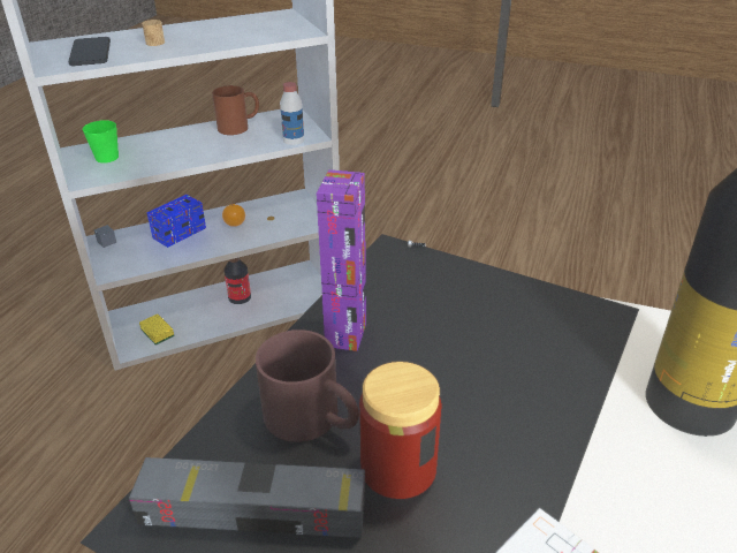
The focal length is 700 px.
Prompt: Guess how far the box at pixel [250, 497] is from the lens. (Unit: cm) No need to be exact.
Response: 58

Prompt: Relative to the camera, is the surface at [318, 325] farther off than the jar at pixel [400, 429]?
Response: yes

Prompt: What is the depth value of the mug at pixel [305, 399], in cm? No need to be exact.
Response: 64

